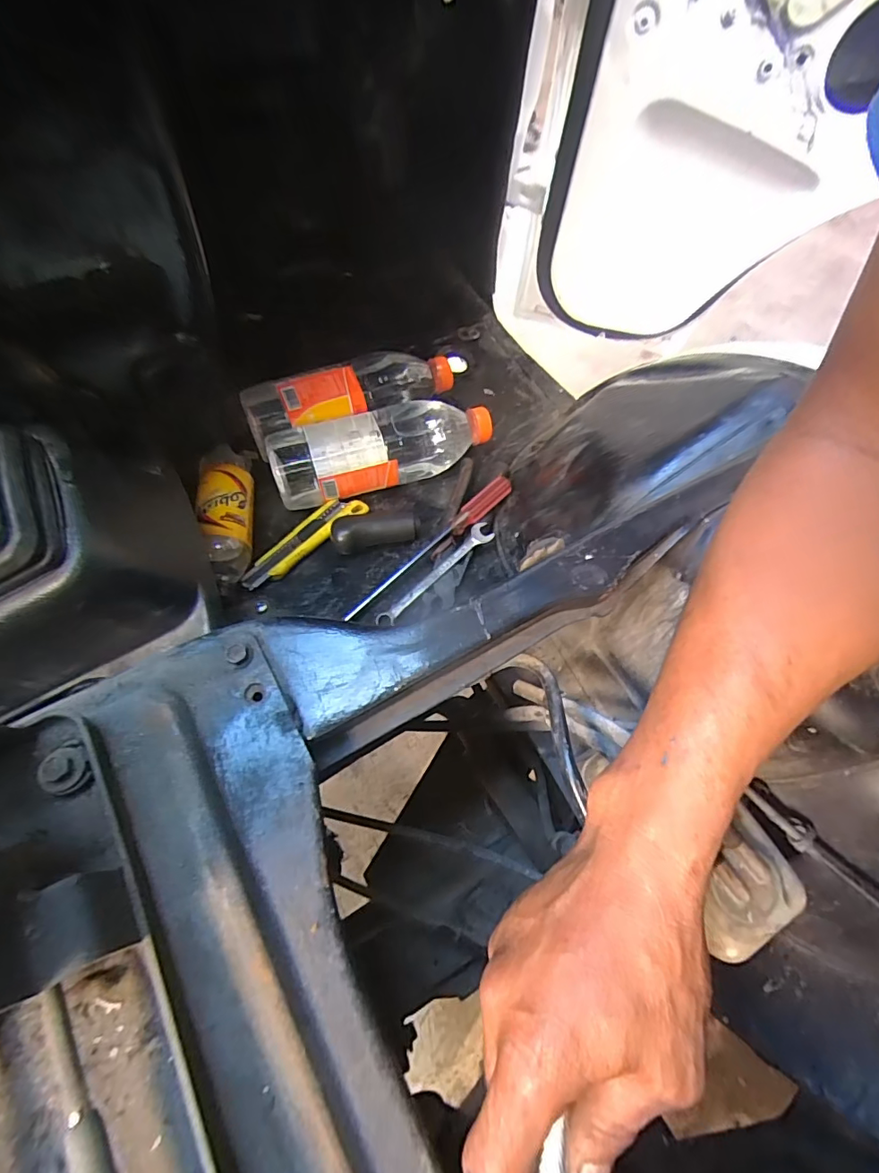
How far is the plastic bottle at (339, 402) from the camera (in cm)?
60.9
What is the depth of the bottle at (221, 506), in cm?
54.0
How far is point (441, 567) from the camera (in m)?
0.515
